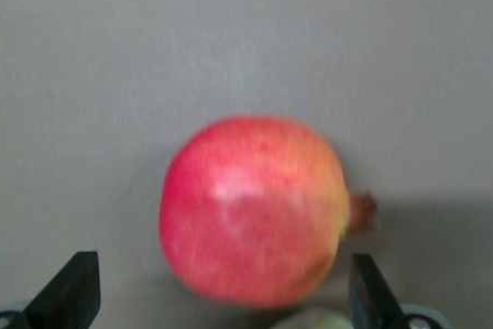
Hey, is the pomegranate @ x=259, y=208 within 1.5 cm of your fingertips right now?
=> Nope
